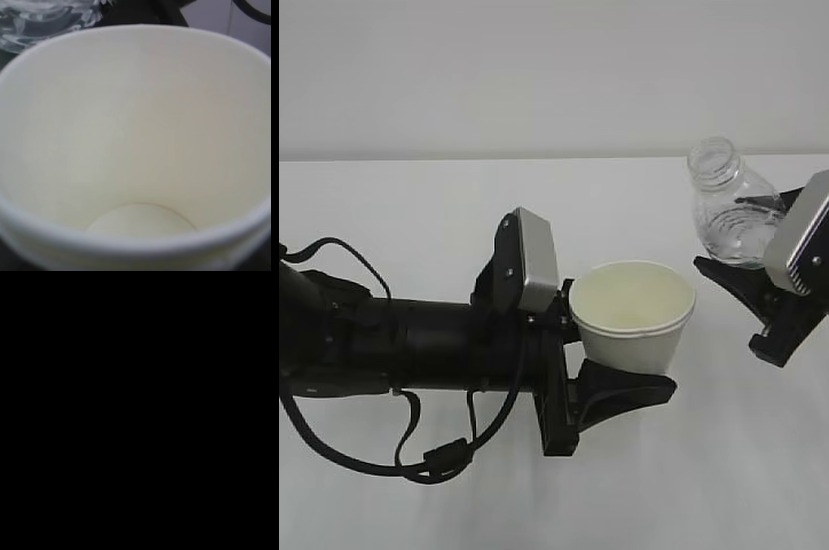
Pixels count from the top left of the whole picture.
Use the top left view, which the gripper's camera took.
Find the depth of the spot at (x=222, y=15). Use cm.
144.5 centimeters, roughly.
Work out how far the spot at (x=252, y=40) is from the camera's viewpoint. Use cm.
Somewhere near 155.5 centimeters.
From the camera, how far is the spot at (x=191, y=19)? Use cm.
Estimated at 145.6 centimeters.
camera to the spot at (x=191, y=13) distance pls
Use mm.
1435 millimeters from the camera.
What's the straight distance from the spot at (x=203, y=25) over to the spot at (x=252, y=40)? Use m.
Best guess: 0.308 meters.
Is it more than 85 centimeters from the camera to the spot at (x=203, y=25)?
Yes.
